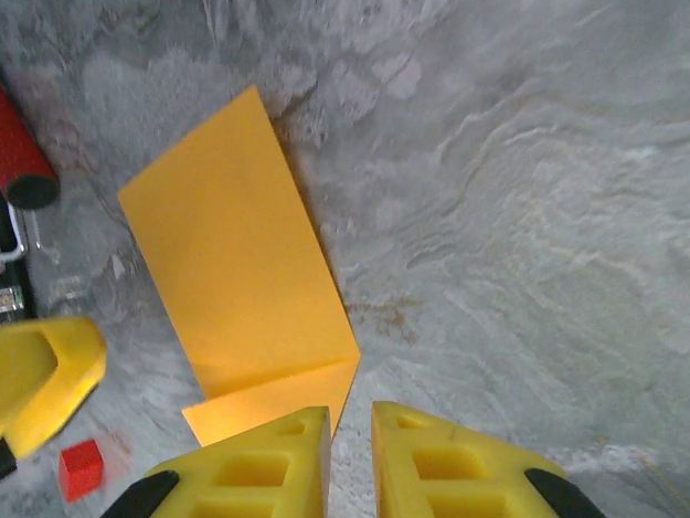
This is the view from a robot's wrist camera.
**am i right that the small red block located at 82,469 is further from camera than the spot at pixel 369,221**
Yep

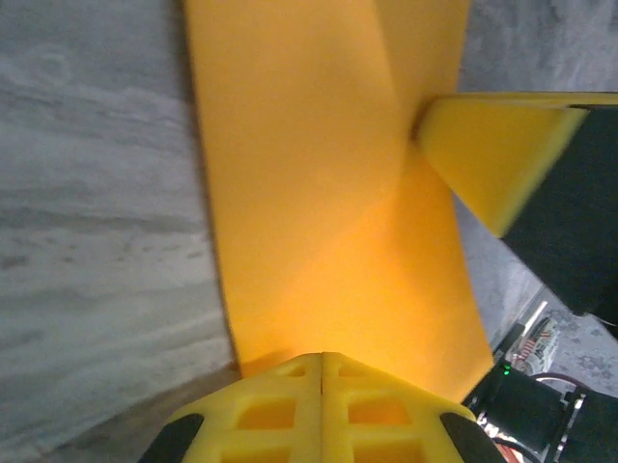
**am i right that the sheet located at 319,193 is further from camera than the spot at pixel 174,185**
Yep

